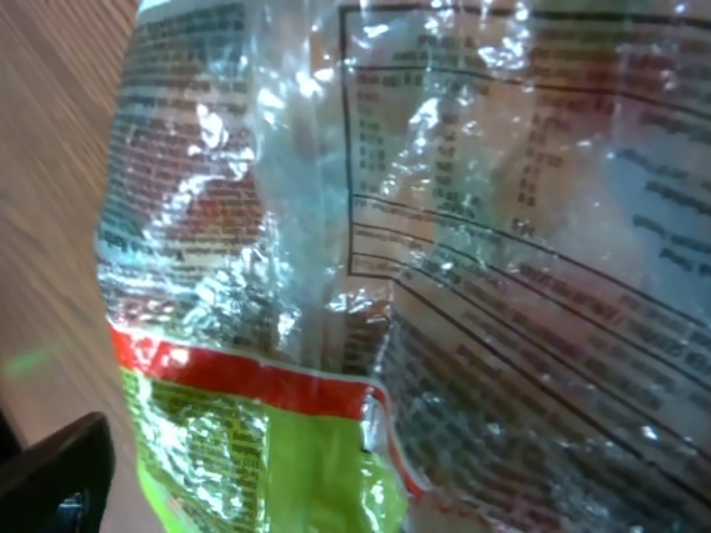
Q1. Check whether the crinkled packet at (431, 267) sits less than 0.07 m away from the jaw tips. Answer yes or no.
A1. yes

